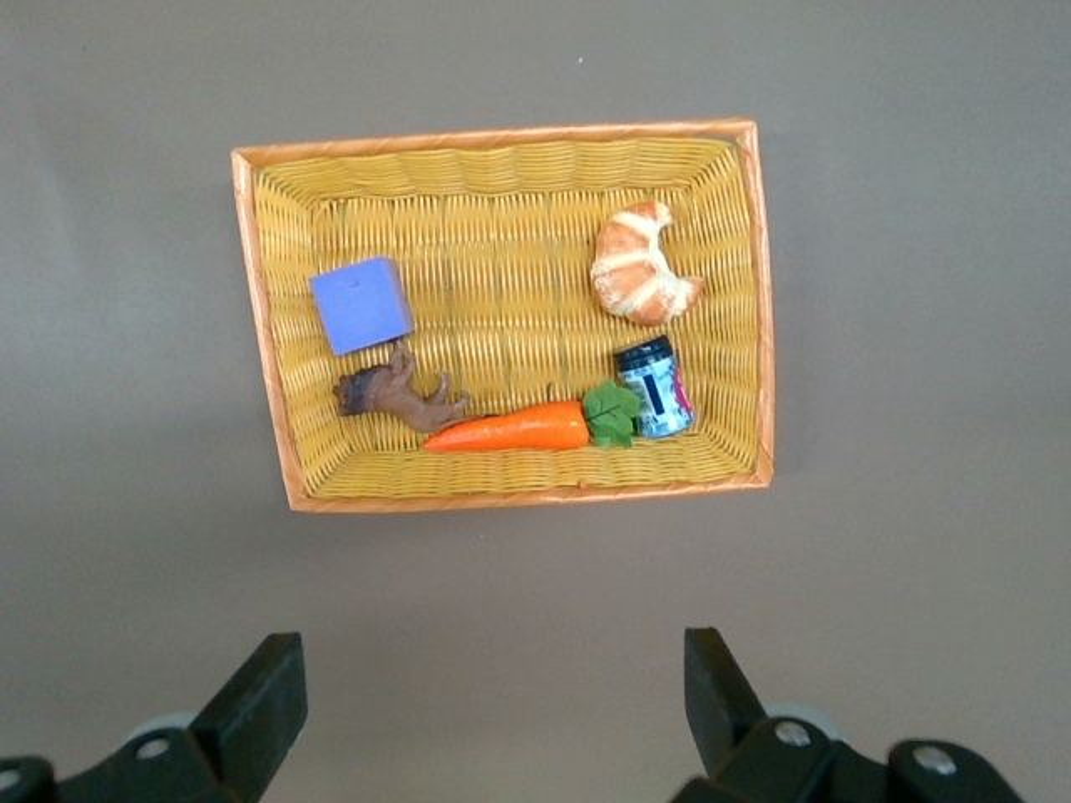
(1) Please tell me the depth of the yellow basket as seen from the camera.
a: 1130 mm
b: 544 mm
Solution: b
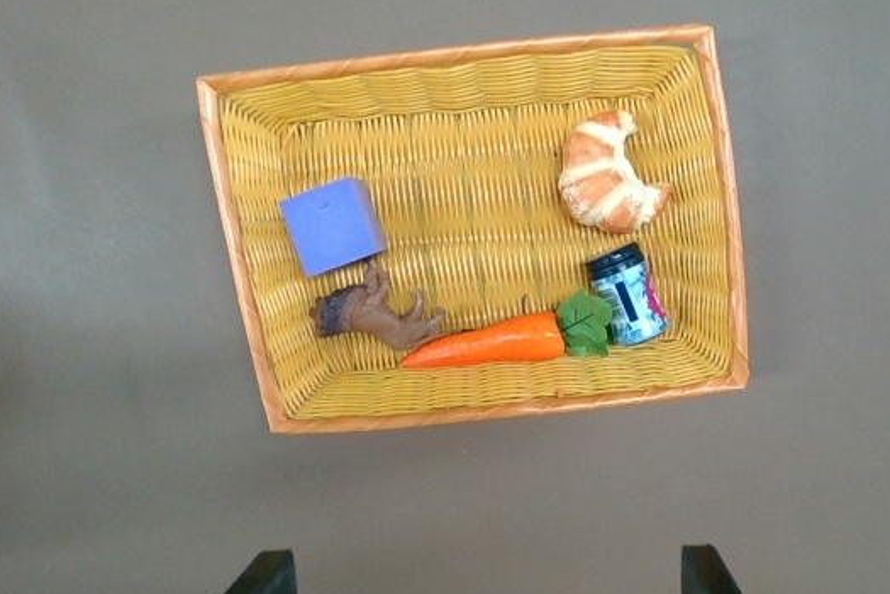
(2) Please tell me the depth of the yellow basket as seen from the camera.
a: 556 mm
b: 310 mm
c: 1788 mm
d: 997 mm
Solution: a
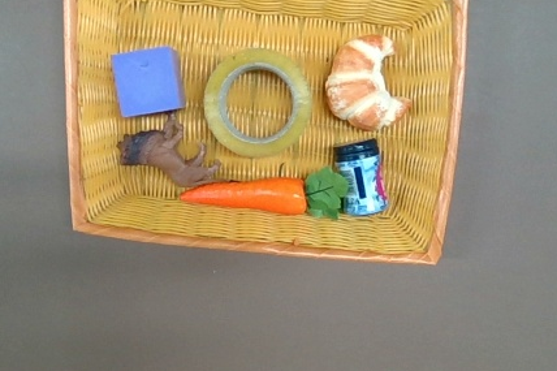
(3) Please tell me the depth of the tape as seen from the camera.
a: 512 mm
b: 339 mm
Solution: a
